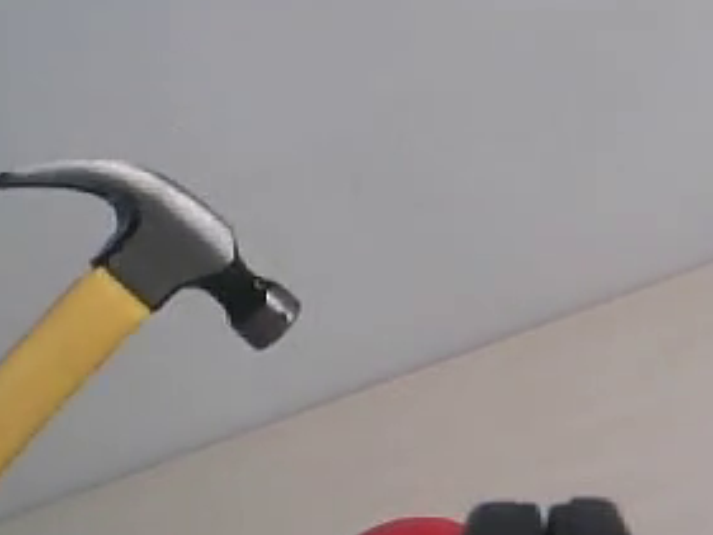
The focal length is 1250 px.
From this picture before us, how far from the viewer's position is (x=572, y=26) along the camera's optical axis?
25.10 inches

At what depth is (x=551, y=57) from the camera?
0.65 meters

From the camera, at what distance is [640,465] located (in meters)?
0.55

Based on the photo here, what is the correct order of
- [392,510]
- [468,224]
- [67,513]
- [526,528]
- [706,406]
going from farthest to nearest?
[67,513] > [468,224] > [392,510] > [706,406] > [526,528]

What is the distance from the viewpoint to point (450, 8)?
64.9 cm

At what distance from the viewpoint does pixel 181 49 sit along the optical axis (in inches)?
27.51

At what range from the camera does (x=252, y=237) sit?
0.75 metres

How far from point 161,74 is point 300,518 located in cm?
25.4

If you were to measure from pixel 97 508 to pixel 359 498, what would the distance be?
24.9cm

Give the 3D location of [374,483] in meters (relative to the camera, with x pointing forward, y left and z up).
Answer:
(0.666, -0.010, -0.114)

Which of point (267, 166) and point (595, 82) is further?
point (267, 166)

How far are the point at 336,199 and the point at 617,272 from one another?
0.17 m

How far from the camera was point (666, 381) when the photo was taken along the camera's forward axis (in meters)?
0.60

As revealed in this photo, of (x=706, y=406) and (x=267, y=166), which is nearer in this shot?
(x=706, y=406)

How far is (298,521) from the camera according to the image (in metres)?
0.68

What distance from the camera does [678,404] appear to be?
57.4cm

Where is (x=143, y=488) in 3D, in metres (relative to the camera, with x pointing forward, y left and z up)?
(0.834, 0.134, -0.141)

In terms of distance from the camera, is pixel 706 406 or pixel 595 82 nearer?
pixel 706 406

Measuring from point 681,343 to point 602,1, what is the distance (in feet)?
0.59

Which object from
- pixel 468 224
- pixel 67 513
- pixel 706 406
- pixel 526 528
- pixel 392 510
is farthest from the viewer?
pixel 67 513

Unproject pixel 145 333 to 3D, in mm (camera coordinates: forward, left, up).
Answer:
(806, 129, -41)

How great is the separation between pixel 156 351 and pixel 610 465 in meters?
0.35

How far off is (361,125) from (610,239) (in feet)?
0.50
